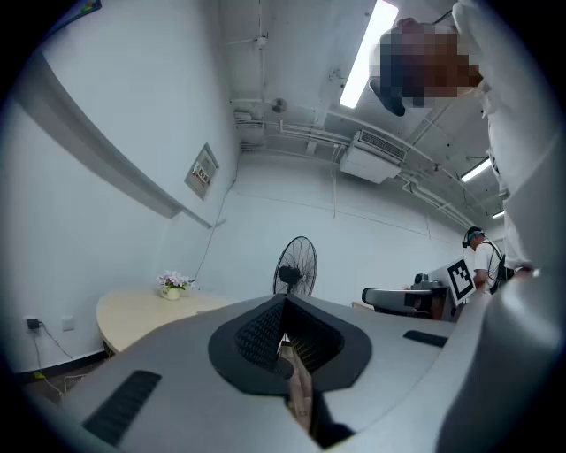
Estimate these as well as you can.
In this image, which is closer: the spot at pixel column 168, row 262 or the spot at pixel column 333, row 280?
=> the spot at pixel column 168, row 262
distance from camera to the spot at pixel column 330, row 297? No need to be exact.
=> 1.7 m
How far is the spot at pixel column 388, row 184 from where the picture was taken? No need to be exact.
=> 2.3 m
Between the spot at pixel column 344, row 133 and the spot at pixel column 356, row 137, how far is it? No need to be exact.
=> 0.5 m
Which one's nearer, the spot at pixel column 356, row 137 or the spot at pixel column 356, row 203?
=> the spot at pixel column 356, row 137
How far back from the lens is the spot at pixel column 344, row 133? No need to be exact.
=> 1.9 m
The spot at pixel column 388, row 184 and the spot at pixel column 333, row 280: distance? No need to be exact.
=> 2.4 m
